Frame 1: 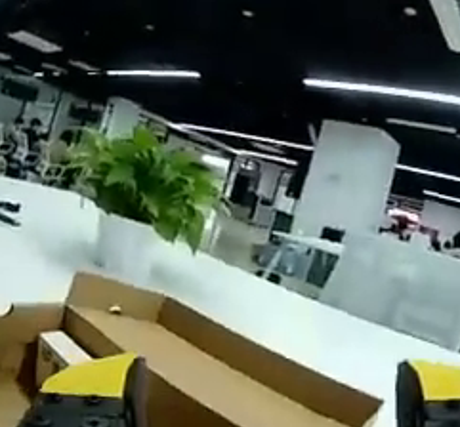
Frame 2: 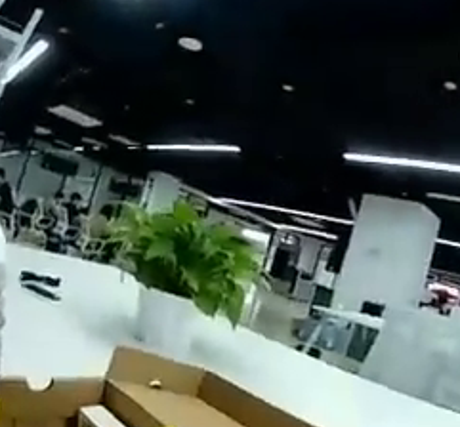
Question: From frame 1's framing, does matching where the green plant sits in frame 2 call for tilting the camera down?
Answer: No

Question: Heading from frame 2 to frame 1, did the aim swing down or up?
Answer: Down

